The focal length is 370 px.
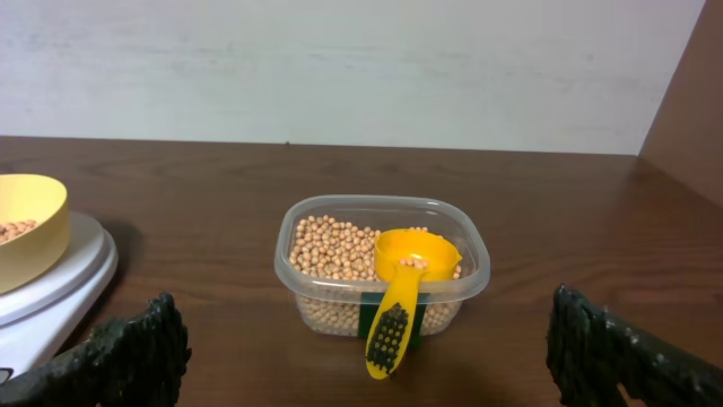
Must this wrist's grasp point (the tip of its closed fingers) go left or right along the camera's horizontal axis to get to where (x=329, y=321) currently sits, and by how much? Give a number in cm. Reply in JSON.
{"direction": "left", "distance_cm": 2.1}

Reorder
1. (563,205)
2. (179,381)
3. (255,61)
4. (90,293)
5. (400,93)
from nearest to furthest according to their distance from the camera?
(179,381)
(90,293)
(563,205)
(255,61)
(400,93)

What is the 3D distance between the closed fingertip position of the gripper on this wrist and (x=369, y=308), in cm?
16.2

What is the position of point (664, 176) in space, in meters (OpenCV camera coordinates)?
(0.511, -0.041, 0.604)

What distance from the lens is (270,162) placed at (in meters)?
0.550

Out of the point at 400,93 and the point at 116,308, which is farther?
the point at 400,93

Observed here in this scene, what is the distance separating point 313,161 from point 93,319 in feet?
1.122

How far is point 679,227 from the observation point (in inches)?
18.55

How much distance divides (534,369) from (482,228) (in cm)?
18.8

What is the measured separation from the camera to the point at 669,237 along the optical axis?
17.76 inches

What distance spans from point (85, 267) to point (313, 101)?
0.385 meters

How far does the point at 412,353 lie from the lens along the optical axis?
0.924 ft

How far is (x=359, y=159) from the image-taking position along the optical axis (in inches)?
22.58

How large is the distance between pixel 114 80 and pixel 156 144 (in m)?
0.106

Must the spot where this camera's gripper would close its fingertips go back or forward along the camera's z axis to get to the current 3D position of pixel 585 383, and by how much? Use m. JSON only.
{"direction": "back", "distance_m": 0.020}

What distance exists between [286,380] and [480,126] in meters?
0.516

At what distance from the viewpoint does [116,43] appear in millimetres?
514

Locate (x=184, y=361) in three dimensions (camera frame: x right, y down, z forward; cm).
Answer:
(-4.6, 4.2, 9.7)

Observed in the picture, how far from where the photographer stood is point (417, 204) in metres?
0.332

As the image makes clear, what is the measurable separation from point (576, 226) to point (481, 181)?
0.140 m

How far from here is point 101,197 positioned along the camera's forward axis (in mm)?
448

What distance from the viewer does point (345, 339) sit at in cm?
28.8

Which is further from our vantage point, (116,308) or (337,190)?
(337,190)

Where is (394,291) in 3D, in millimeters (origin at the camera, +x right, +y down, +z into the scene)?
(23, 56, 228)

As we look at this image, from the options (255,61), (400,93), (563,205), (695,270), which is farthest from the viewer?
(400,93)

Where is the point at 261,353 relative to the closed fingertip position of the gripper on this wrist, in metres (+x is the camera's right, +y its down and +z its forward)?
(-0.072, 0.078, 0.178)

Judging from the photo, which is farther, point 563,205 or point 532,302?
point 563,205
